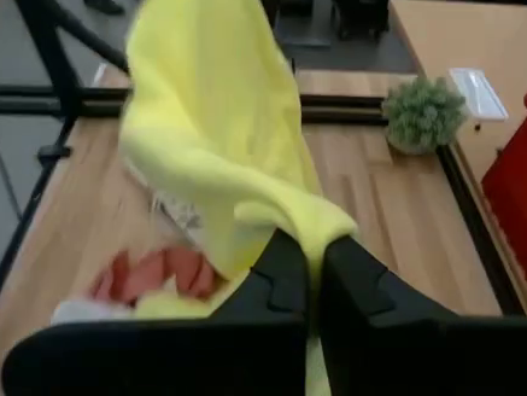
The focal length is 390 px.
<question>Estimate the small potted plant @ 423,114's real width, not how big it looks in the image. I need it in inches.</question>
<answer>about 4.9 inches</answer>
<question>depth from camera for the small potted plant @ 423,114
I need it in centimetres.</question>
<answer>about 67.2 centimetres</answer>
